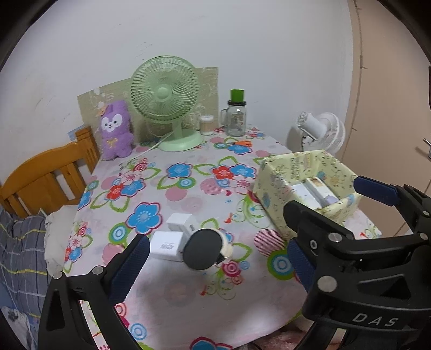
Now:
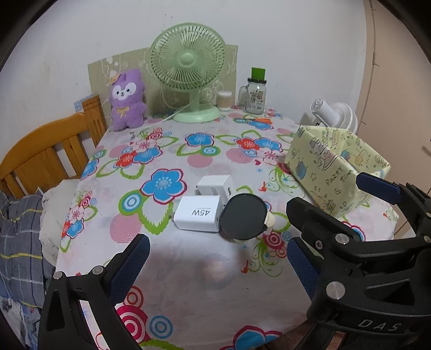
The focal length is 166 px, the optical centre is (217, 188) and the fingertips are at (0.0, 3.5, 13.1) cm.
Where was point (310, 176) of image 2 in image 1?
[273, 207]
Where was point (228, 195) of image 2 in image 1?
[191, 231]
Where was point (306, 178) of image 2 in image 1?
[270, 208]
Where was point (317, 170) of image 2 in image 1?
[278, 202]
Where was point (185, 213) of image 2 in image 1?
[155, 247]
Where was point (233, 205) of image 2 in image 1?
[194, 239]
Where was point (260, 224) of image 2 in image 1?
[216, 257]
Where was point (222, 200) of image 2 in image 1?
[186, 236]
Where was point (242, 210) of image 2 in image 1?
[202, 245]
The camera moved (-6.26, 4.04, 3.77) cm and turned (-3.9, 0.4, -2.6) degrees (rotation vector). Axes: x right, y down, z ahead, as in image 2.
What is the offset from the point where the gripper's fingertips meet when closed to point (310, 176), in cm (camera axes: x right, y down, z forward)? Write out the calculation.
In image 1: (273, 207)
Lens distortion: too large to triangulate
Depth by eye: about 25.8 cm
Right of the camera: about 16.3 cm
Down from the camera: about -2.1 cm
Offset = (right, down, depth) - fingertips = (16.3, -2.1, 25.8) - (0.0, 3.5, 13.1) = (16.3, -5.6, 12.7) cm
Would closing now pinch that exact spot? no
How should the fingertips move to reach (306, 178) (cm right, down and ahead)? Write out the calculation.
In image 1: (270, 208)
Lens distortion: too large to triangulate
Depth by eye: about 26.9 cm
Right of the camera: about 16.0 cm
Down from the camera: about -1.8 cm
Offset = (right, down, depth) - fingertips = (16.0, -1.8, 26.9) - (0.0, 3.5, 13.1) = (16.0, -5.3, 13.8) cm
Would closing now pinch that exact spot? no
